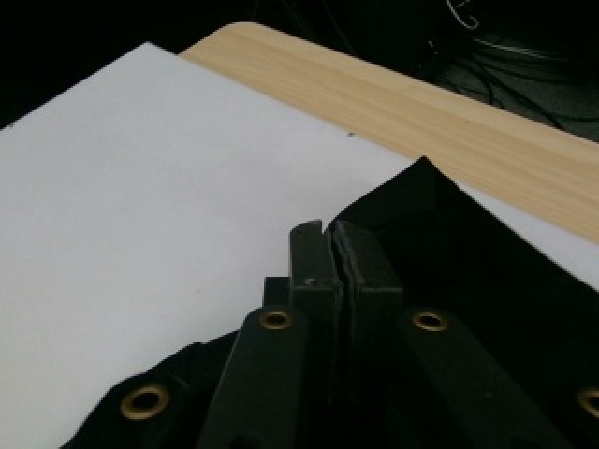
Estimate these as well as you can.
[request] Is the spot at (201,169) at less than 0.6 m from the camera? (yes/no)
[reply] Yes.
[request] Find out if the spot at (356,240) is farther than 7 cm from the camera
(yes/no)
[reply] Yes.
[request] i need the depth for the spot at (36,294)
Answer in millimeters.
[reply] 195 mm.
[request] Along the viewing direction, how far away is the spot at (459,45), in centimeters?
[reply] 132.9 cm.
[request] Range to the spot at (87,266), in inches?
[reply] 8.0 in.
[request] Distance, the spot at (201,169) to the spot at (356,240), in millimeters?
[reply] 163 mm.
